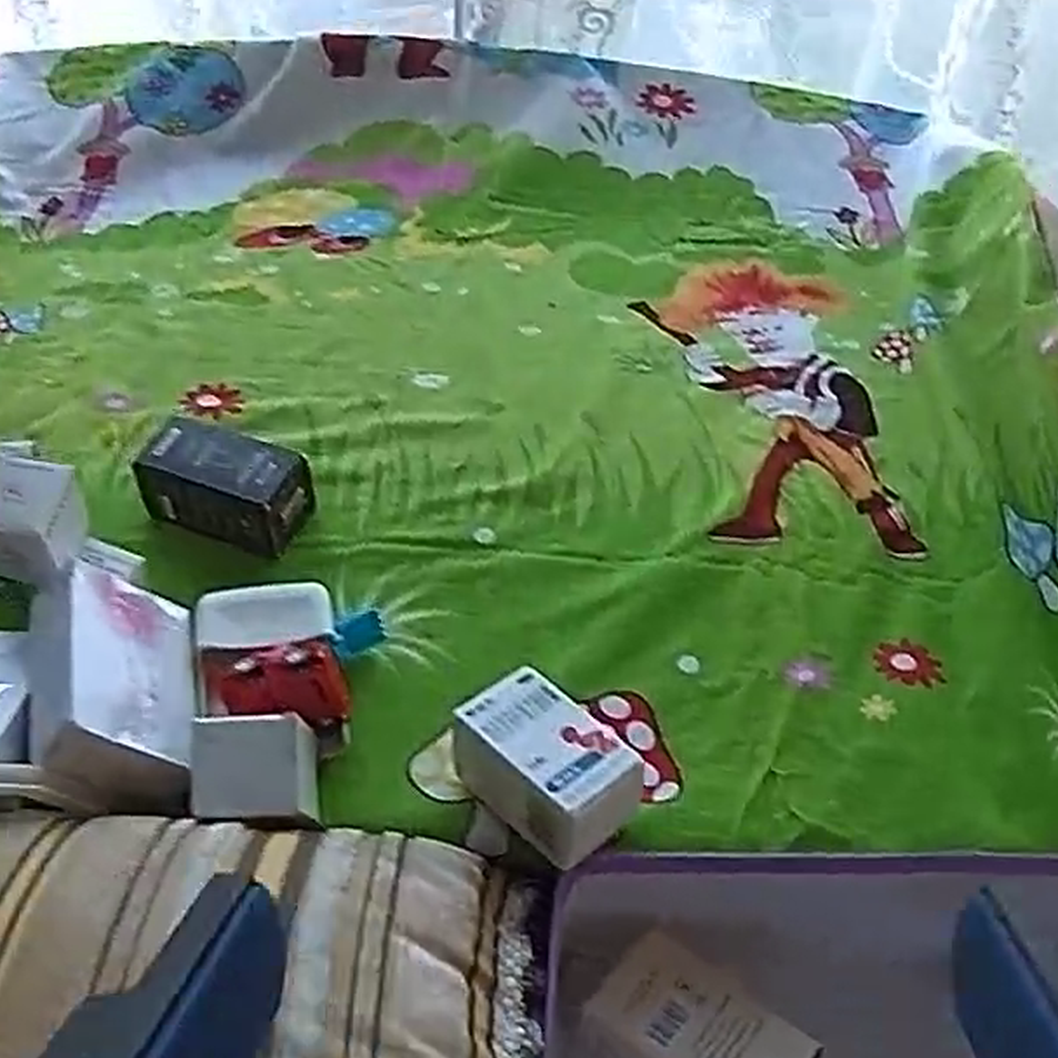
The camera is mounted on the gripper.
is the white box located at (531, 754) left or right of the black box located at (213, 479) in this picture? Right.
Is the 5 cm opening of the gripper wide enough for the white box located at (531, 754)? No.
Assuming the black box located at (213, 479) stays put, should the white box located at (531, 754) be carried down or up in the picture to reach it? Up.
